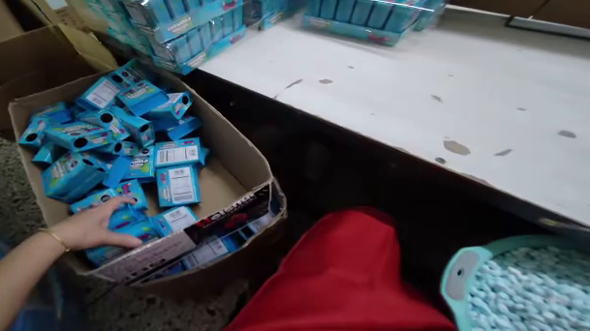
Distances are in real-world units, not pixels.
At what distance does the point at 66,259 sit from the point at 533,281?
1.973 feet

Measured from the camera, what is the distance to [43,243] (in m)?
0.297

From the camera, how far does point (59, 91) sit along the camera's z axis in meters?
0.565

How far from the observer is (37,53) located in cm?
86.3

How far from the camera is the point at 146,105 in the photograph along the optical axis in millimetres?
520

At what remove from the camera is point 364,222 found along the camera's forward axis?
55.9 cm

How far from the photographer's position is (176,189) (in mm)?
559

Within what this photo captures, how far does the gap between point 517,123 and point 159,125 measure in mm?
599

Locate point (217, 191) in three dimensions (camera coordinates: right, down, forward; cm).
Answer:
(-16.1, 7.0, 61.4)

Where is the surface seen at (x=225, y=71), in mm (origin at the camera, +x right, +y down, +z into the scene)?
(-137, -244, 557)

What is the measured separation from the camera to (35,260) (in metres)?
0.280

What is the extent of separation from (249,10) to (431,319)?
0.722 m

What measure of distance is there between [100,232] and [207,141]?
13.00 inches

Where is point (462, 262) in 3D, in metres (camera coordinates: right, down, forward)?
(0.210, 0.166, 0.509)

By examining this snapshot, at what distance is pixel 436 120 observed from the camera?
51.7 cm

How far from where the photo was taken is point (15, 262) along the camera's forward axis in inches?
10.68
